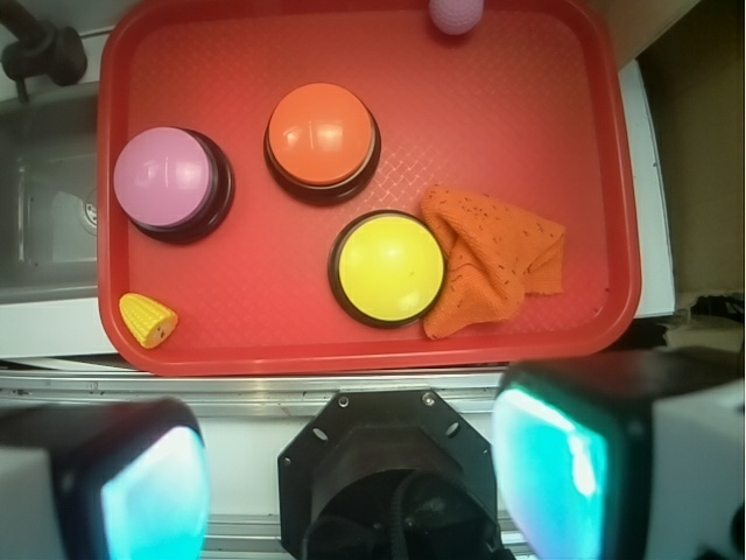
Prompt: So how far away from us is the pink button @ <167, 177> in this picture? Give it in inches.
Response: Its depth is about 10.3 inches.

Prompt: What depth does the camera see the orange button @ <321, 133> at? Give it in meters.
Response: Close to 0.267 meters.

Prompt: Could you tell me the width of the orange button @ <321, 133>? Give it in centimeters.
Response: Somewhere near 7.8 centimeters.

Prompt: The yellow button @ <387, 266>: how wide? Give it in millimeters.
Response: 82 millimeters or so.

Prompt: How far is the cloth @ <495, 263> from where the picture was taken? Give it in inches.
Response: Approximately 10.8 inches.

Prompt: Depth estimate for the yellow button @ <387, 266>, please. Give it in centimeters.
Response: 26.5 centimeters from the camera.

